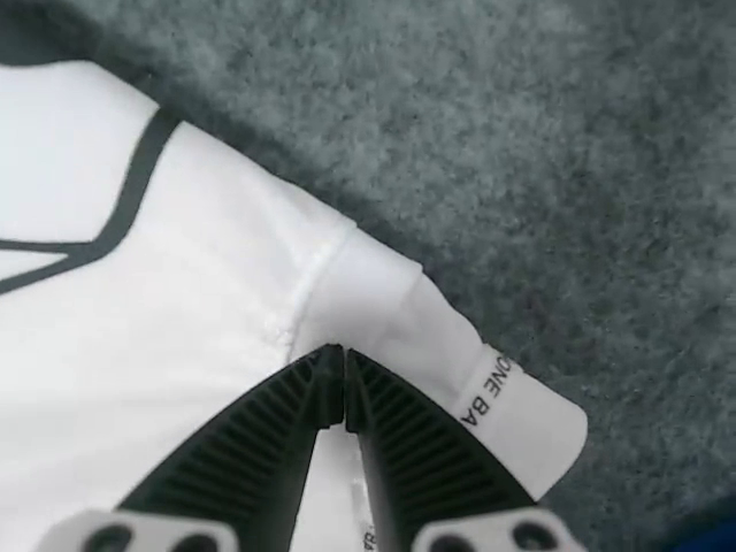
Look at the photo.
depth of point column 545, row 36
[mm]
Close to 117 millimetres.
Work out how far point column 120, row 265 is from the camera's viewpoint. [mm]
Point column 120, row 265 sits about 110 millimetres away.
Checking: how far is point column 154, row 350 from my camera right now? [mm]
Point column 154, row 350 sits about 115 millimetres away.
